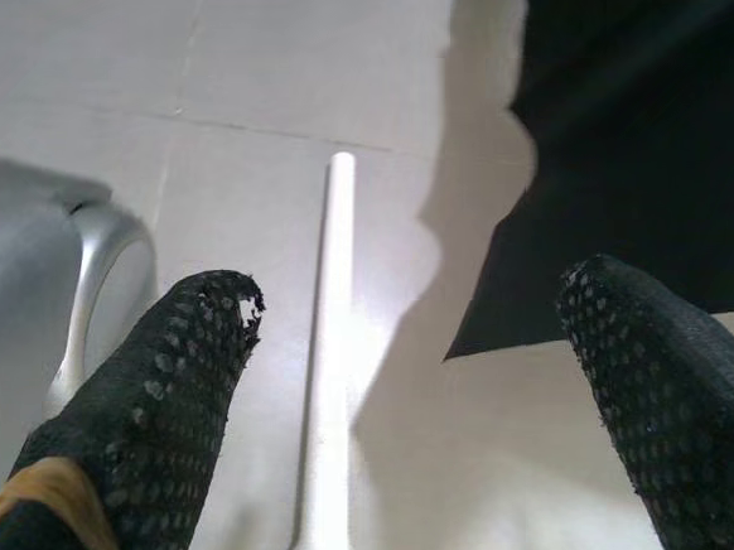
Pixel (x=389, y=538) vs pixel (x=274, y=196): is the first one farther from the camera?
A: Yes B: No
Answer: B: No
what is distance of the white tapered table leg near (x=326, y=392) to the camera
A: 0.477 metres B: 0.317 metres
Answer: A: 0.477 metres
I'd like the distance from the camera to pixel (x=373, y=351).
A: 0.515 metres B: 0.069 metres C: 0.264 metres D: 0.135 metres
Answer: A: 0.515 metres
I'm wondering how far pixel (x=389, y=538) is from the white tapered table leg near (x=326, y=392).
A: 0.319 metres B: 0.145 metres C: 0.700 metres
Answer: B: 0.145 metres
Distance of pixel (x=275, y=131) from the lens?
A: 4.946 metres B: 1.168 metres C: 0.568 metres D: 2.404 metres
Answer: C: 0.568 metres
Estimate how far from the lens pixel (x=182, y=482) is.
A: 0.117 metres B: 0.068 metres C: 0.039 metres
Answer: B: 0.068 metres
